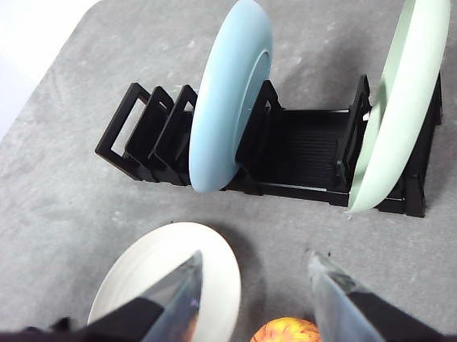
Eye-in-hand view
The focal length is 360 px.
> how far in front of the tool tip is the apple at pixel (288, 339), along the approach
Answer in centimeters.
11 cm.
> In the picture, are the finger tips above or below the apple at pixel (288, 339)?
Above.
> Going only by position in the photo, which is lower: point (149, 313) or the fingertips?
Point (149, 313).
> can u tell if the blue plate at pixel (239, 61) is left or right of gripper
Left.
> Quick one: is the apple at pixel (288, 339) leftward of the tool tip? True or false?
False.
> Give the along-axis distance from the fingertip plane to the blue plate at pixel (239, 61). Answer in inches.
8 in.
